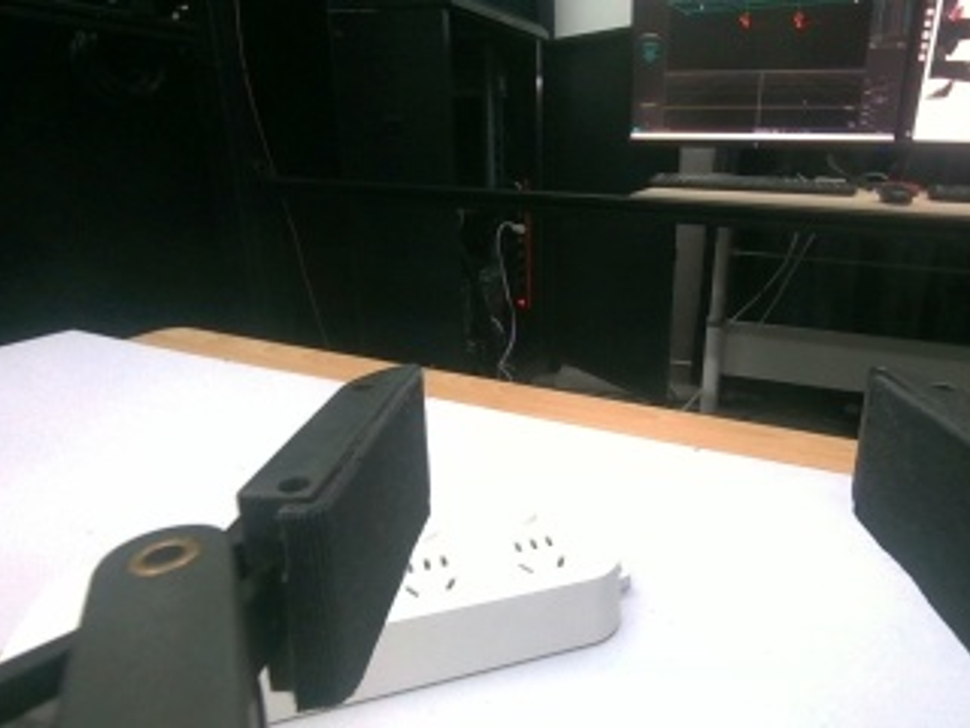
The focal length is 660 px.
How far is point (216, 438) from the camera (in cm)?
42.2
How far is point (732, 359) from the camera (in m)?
1.915
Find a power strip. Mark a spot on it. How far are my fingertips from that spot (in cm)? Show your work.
Where the fingertips would meet: pixel (621, 402), depth ≈ 11.2 cm
Power strip: pixel (510, 589), depth ≈ 24.0 cm
Ahead = object depth - fingertip depth = 24.0 - 11.2 = 12.8 cm
Right of the fingertips ≈ -3.0 cm
Down from the fingertips ≈ 7.6 cm
Distance = √(ahead² + right² + down²) = √(12.8² + (-3.0)² + 7.6²) = 15.2 cm
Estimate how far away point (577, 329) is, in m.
2.380
